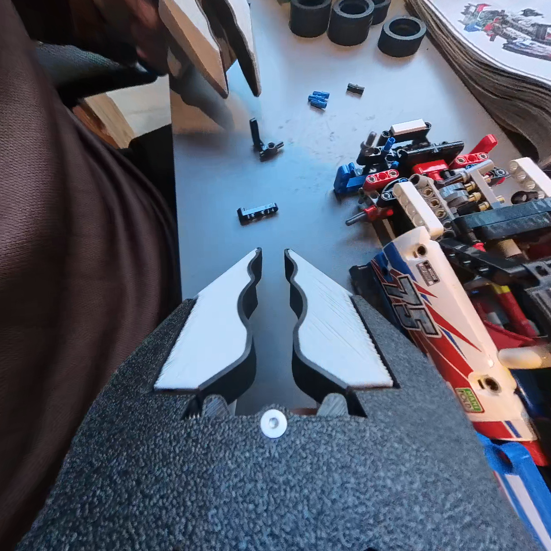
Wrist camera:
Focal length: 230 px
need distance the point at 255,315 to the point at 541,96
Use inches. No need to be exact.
~10 inches

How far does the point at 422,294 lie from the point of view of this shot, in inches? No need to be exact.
Somewhere near 5 inches.

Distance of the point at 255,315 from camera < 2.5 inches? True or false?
false

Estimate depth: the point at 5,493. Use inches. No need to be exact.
I'd estimate 4 inches.

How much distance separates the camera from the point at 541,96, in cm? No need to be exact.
The camera is 17 centimetres from the point at 541,96.

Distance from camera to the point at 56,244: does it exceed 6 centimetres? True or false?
true

